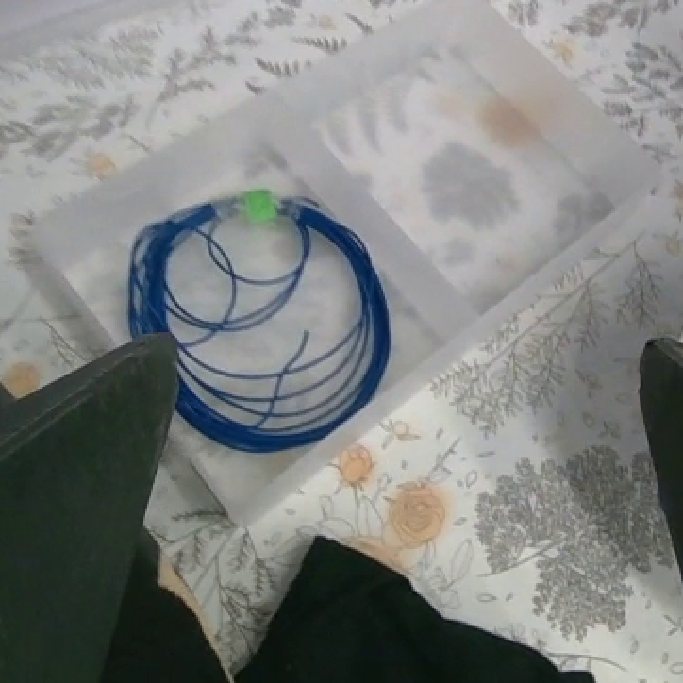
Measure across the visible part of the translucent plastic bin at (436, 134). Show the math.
Physical size ≈ 17.7 cm
Opposite edges: (255, 98), (457, 358)
Size in the image = √((457 - 255)² + (358 - 98)²) = 329 px
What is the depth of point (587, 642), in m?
0.387
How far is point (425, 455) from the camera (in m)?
0.417
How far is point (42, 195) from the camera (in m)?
0.453
